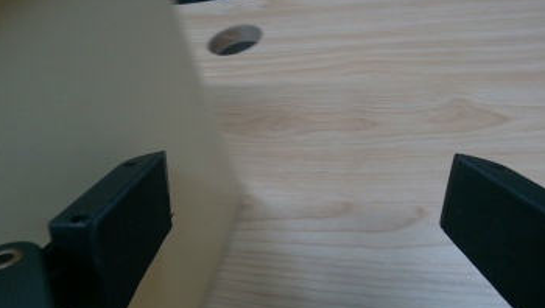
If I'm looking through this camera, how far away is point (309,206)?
That's 17.2 cm.
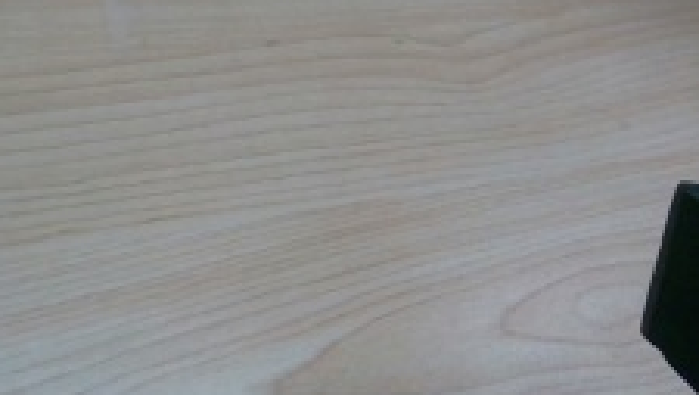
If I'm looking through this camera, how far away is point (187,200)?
That's 18.3 cm.
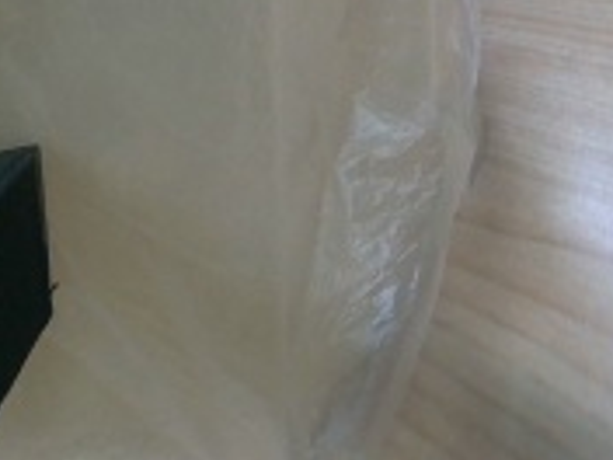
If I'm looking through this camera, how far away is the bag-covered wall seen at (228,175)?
That's 12.2 cm.
